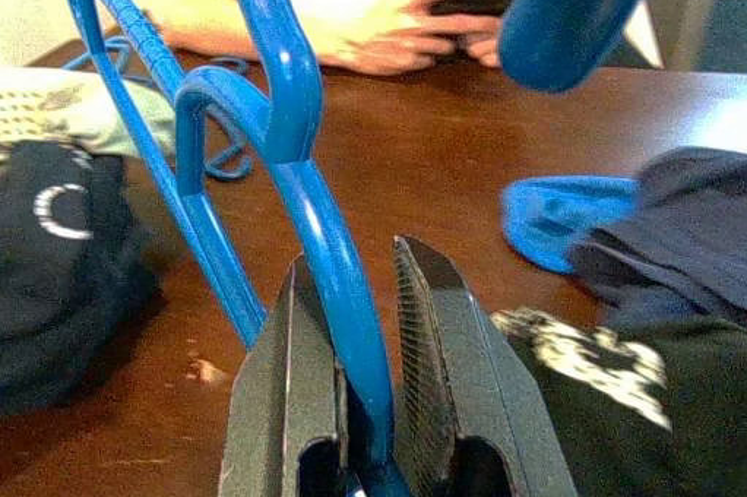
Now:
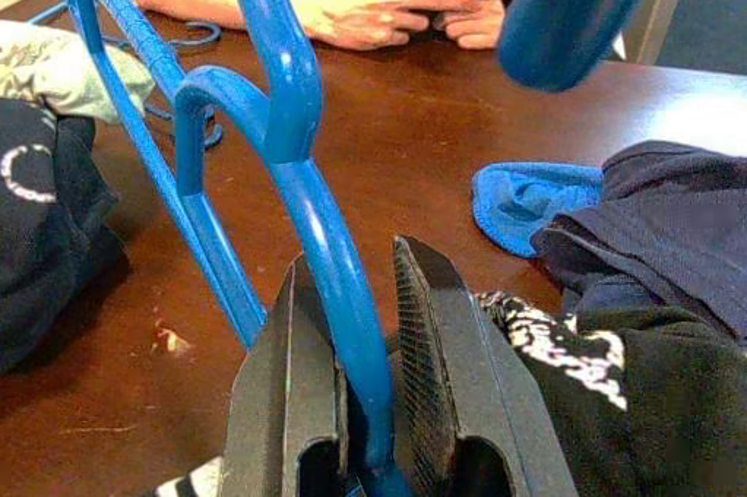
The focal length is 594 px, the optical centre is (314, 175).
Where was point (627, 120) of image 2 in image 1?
[663, 129]
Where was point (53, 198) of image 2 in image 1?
[88, 235]
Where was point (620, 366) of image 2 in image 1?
[653, 379]
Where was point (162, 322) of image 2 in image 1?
[197, 353]
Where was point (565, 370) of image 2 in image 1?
[591, 384]
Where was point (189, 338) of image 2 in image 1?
[225, 368]
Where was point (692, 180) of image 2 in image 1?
[729, 185]
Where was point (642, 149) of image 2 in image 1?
[675, 156]
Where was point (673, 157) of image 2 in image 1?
[708, 162]
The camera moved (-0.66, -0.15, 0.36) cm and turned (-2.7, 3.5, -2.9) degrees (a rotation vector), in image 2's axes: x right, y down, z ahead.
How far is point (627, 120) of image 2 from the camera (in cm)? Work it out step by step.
Same point in image 1: (663, 129)
Lens distortion: small
Without the rotation = (663, 129) rotated by (2.7, -3.5, 2.9) degrees = (620, 119)
Shift in x = 620 - 627 = -7 px, too small to triangulate
Depth by eye ~ 47.3 cm
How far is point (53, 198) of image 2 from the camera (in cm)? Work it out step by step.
Same point in image 1: (88, 235)
Lens distortion: small
Without the rotation = (88, 235) rotated by (2.7, -3.5, 2.9) degrees = (44, 195)
Shift in x = 44 - 53 = -9 px, too small to triangulate
Depth by eye ~ 28.5 cm
